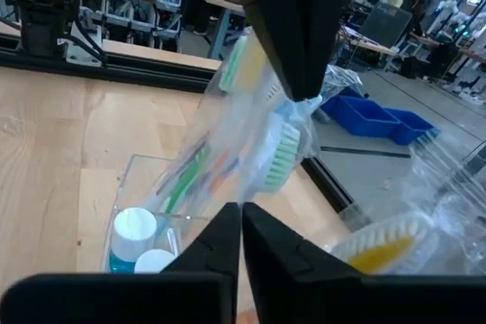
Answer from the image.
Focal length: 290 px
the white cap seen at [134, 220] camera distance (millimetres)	153
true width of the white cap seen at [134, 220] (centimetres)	2.0
